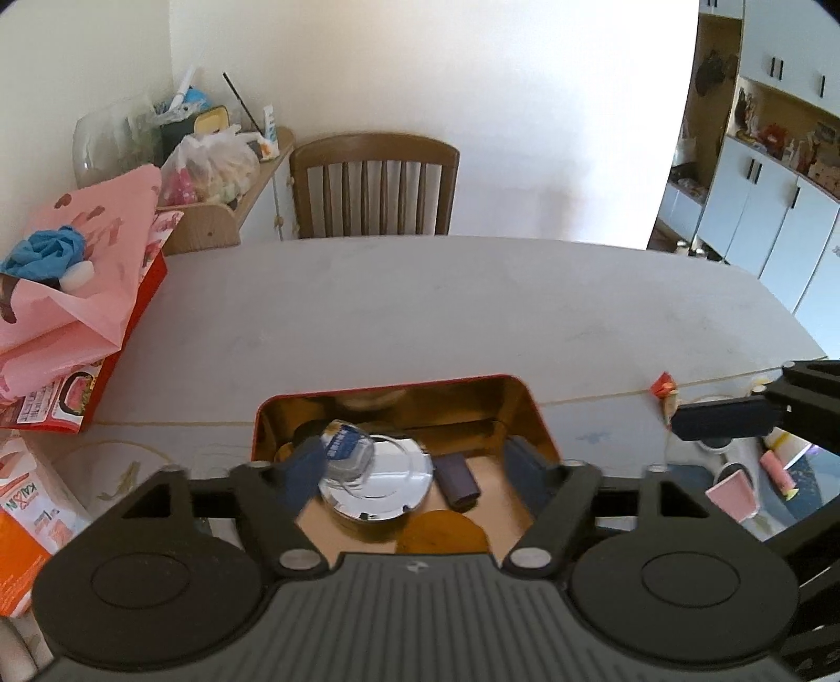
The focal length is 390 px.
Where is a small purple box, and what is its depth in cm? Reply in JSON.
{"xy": [458, 475], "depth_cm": 25.4}
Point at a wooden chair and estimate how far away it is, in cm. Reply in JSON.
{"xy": [375, 148], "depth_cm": 94.6}
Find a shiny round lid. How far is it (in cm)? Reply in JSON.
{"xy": [391, 486], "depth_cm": 23.9}
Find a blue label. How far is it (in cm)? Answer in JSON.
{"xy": [347, 454], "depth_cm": 23.4}
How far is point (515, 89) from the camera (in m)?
0.925
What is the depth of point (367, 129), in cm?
97.4
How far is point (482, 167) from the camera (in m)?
1.087
